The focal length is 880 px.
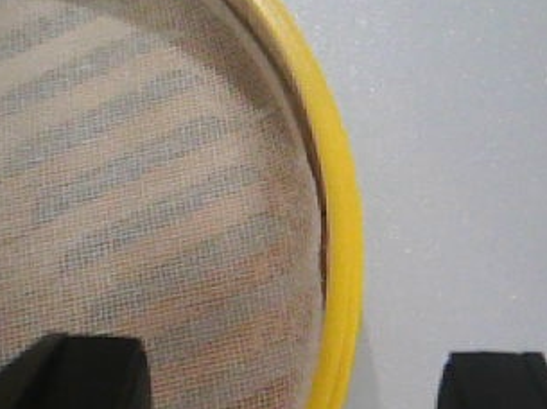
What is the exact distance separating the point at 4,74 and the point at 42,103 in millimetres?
14

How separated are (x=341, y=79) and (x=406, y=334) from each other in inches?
3.11

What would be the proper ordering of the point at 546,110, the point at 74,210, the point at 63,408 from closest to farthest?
the point at 63,408, the point at 74,210, the point at 546,110

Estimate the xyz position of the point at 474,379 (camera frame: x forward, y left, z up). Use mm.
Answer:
(104, -24, -21)

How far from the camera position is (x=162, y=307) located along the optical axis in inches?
9.02

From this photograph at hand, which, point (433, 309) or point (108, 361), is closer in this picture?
point (108, 361)

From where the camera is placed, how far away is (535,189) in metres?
0.253

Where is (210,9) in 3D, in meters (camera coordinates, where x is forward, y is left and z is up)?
(0.230, 0.016, 0.051)

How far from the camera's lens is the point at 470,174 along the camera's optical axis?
25.6 centimetres

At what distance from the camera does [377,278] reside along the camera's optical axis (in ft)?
0.820

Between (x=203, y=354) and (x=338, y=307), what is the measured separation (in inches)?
2.00

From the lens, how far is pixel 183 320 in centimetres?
22.7

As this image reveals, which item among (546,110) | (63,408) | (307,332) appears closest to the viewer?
(63,408)

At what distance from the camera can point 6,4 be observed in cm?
24.9

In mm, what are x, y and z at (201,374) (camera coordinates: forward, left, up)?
(222, 18, -43)

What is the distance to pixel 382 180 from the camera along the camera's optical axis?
25.7cm

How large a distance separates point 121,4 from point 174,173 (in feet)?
0.164

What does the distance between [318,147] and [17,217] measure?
9.0 cm

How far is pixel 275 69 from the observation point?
8.54 inches

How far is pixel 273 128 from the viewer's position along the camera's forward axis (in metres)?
0.229

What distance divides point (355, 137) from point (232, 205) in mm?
50

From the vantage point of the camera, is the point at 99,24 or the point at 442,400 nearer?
the point at 442,400

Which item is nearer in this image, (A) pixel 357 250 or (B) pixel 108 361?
(B) pixel 108 361
